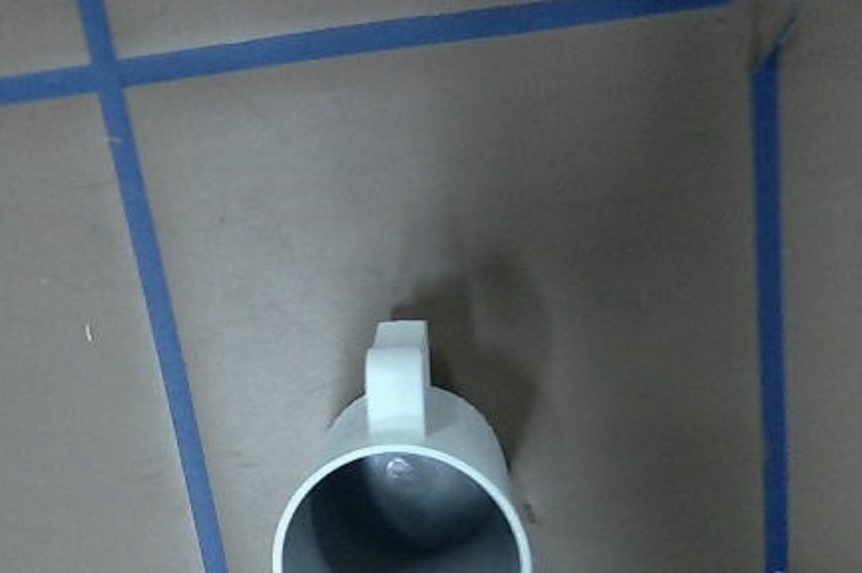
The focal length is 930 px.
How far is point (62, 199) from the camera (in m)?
0.356
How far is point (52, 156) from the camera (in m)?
0.350
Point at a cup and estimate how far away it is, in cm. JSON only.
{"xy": [403, 560], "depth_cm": 38.6}
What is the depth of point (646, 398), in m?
0.378
